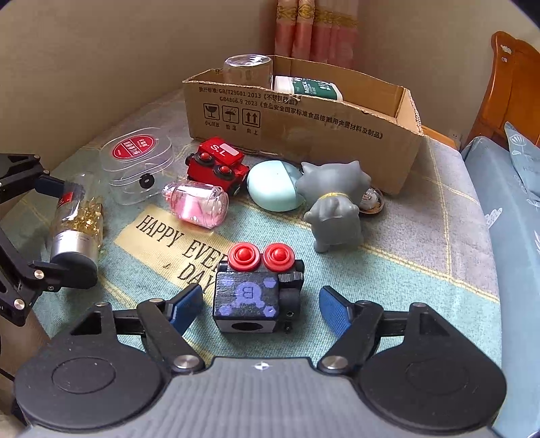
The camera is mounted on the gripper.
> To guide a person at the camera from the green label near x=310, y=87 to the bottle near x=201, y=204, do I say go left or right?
Left
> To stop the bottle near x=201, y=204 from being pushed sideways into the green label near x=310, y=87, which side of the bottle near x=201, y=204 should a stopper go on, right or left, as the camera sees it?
Right
